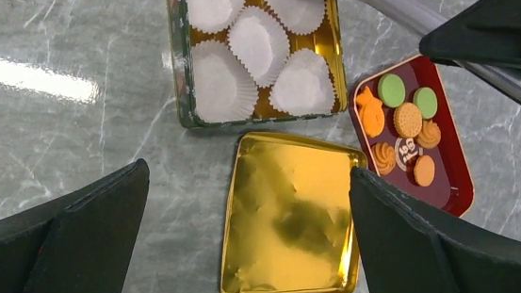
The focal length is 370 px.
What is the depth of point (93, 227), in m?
0.102
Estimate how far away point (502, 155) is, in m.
0.618
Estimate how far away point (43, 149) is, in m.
0.305
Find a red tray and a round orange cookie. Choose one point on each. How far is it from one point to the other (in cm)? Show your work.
Red tray: pixel (450, 191), depth ≈ 54.2 cm
Round orange cookie: pixel (424, 169), depth ≈ 50.5 cm
Difference across the image ≈ 6.7 cm
Depth difference = 54.2 - 50.5 = 3.7 cm
Straight-line distance = √(difference across the image² + depth difference²) = √(6.7² + 3.7²) = 7.7 cm
